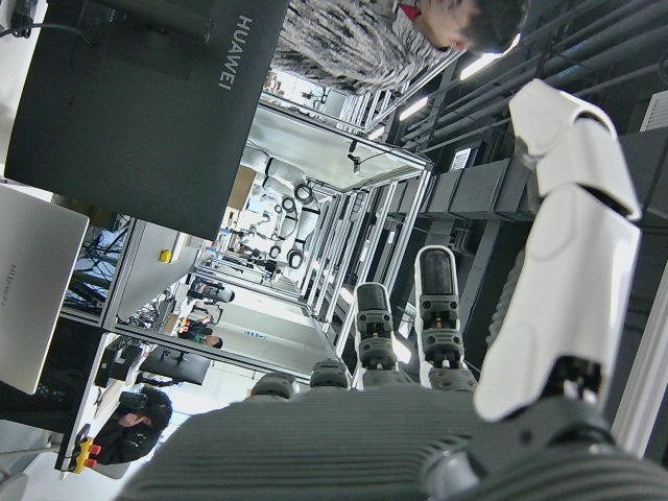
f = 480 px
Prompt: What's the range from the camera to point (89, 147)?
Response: Looks like 68.3 cm.

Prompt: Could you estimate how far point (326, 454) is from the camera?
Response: 8.9 cm, roughly.

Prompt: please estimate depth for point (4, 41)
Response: Estimated at 77.0 cm.

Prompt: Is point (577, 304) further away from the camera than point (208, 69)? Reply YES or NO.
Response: NO

